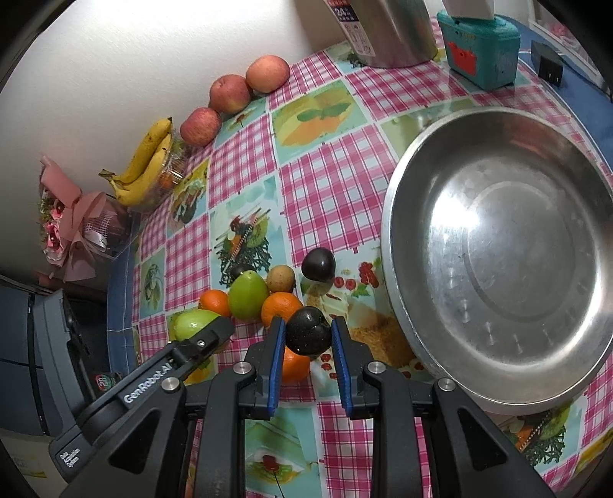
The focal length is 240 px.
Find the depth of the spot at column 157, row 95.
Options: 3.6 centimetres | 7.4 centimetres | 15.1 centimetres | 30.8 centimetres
30.8 centimetres
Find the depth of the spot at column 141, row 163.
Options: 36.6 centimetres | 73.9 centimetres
36.6 centimetres
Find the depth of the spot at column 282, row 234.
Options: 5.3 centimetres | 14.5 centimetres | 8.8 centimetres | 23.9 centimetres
23.9 centimetres
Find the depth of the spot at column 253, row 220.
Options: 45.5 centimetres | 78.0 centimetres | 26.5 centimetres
26.5 centimetres
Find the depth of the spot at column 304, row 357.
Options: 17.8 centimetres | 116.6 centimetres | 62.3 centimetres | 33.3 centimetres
17.8 centimetres
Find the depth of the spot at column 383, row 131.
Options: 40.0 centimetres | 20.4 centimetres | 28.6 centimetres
20.4 centimetres
